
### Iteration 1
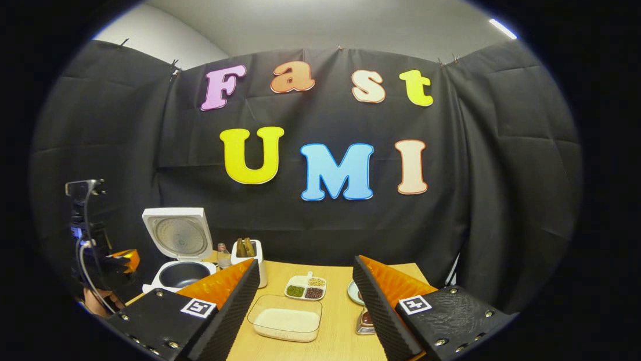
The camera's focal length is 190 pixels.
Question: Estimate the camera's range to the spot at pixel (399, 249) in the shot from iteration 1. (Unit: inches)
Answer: 34.2 inches


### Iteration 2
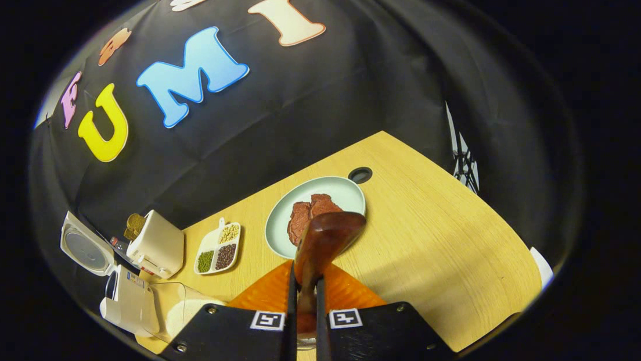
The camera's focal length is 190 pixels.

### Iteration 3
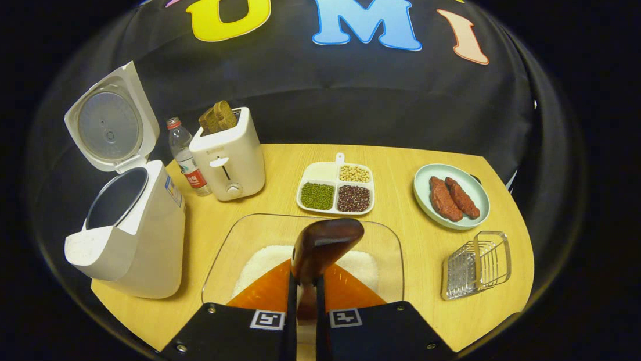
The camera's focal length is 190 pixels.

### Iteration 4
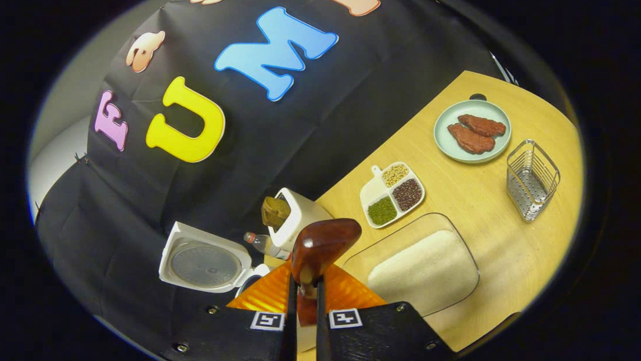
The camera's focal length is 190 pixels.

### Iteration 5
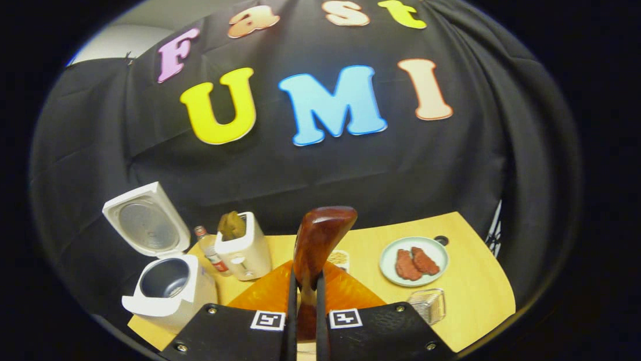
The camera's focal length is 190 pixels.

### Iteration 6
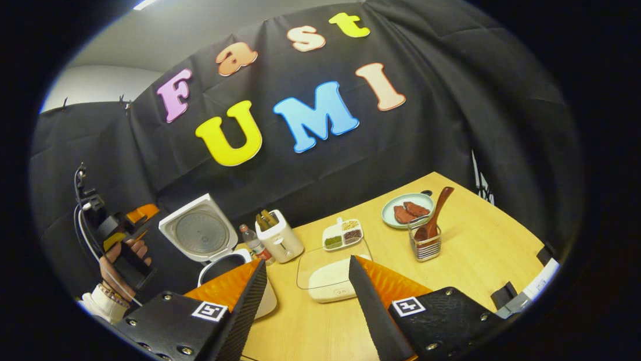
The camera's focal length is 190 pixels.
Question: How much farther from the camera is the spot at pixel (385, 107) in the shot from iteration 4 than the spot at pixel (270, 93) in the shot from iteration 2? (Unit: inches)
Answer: 3.5 inches

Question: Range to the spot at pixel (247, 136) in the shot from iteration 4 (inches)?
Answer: 22.9 inches

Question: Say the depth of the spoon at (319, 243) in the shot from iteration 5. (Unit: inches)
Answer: 3.4 inches

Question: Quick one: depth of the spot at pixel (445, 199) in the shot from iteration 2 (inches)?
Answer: 9.6 inches

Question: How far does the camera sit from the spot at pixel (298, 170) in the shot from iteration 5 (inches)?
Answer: 26.9 inches

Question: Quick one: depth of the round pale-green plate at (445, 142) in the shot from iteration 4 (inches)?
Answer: 14.5 inches

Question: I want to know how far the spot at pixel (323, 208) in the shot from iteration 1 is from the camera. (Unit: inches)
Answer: 34.5 inches

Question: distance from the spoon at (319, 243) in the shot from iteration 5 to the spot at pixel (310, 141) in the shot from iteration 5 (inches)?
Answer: 23.4 inches

